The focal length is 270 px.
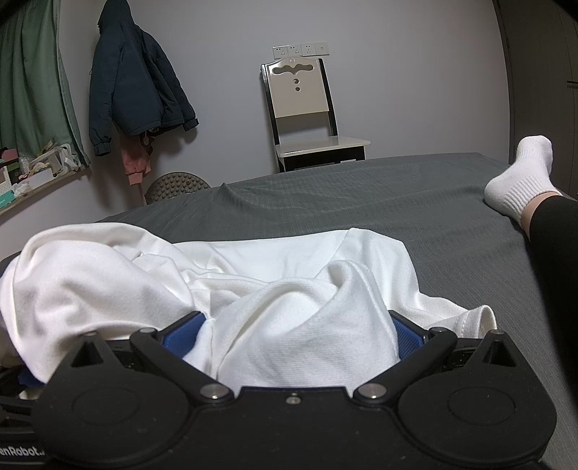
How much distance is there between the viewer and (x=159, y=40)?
108.3cm

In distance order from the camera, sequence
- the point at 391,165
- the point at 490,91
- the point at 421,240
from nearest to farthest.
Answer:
the point at 421,240 < the point at 391,165 < the point at 490,91

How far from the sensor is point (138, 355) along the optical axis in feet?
0.232

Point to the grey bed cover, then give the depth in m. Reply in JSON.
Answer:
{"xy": [361, 195], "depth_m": 0.350}

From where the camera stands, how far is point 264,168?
1.559 meters

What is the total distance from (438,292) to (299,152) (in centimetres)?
103.3

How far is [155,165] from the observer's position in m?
1.451

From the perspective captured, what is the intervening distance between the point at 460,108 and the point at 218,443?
2.079 metres

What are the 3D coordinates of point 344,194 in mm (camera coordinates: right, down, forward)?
(68, -79, 358)

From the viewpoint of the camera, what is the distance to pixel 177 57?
3.844ft

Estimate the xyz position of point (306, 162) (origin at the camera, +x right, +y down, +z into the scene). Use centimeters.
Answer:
(5.3, -39.3, 113.9)

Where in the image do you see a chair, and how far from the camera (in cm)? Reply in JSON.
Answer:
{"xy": [303, 119], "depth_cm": 141.5}

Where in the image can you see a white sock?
(523,173)

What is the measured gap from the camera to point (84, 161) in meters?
0.956

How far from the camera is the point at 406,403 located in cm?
5.0

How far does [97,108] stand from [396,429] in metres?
1.315

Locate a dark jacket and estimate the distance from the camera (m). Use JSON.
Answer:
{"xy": [133, 79], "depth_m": 0.885}

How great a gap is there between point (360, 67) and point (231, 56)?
2.520 feet

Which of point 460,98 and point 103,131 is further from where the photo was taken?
point 460,98

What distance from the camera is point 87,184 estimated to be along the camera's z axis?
1038 mm

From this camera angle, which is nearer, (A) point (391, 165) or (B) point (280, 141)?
(A) point (391, 165)
